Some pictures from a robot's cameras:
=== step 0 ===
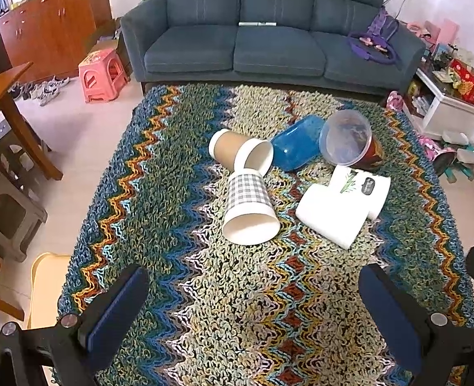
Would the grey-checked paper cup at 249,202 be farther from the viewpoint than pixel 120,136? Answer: no
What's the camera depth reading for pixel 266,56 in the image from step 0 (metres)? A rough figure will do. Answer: around 1.32 m
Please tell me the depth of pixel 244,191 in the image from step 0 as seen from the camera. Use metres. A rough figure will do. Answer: around 0.32 m
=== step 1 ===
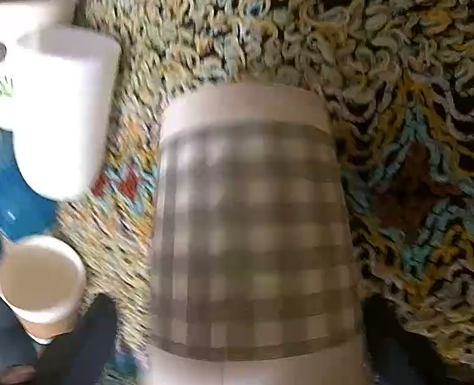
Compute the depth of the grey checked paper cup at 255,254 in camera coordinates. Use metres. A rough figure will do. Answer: around 0.08 m
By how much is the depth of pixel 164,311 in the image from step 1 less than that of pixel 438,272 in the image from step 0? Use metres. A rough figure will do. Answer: 0.21 m
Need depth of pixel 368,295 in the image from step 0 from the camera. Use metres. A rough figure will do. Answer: around 0.09 m
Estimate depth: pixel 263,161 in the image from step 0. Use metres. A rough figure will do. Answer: around 0.41 m
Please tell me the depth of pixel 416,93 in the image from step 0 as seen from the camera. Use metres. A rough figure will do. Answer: around 1.48 m
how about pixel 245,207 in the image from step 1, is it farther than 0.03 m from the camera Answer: yes
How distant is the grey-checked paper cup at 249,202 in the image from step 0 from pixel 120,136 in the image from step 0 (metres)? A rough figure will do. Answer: around 1.37 m
